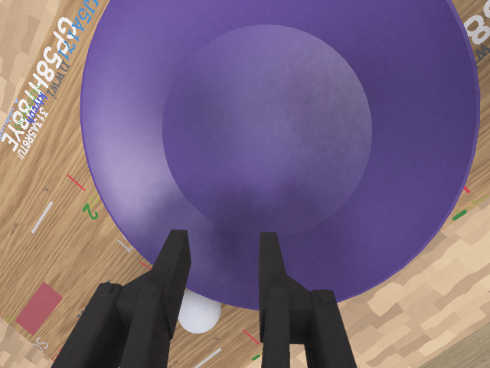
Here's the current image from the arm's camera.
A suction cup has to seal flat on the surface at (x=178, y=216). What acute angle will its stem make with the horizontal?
~62°

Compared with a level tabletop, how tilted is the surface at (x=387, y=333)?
~0°

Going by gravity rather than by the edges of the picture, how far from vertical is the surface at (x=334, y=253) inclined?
~61°

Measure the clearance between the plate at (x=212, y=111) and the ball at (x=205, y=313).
~0.4 inches

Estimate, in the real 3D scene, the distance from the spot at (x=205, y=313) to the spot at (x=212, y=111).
~6.6 inches

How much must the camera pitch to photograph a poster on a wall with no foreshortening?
~70°

